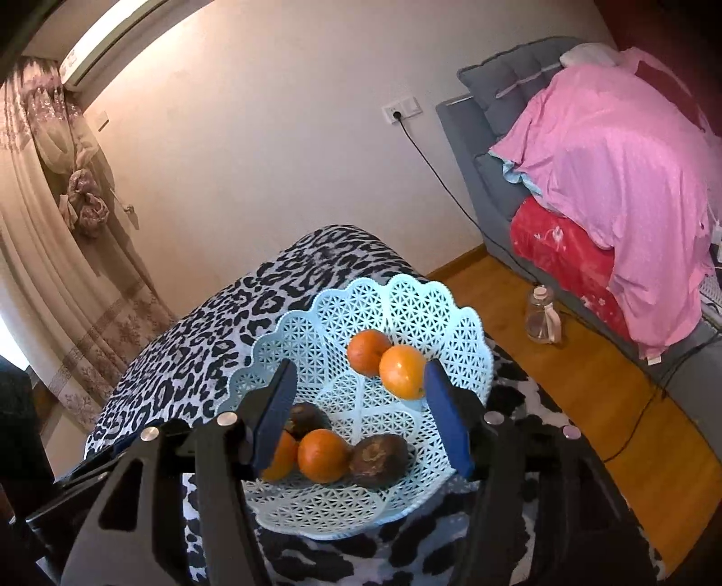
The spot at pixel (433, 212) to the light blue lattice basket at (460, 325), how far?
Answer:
1.26 m
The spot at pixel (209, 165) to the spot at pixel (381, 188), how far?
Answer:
0.82 m
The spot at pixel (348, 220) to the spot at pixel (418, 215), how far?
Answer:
0.36 m
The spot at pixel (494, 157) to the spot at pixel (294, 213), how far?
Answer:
0.93 m
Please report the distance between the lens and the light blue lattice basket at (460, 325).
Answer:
0.18 m
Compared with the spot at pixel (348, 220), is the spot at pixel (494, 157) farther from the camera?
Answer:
no
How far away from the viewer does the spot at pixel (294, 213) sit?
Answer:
1.22 m
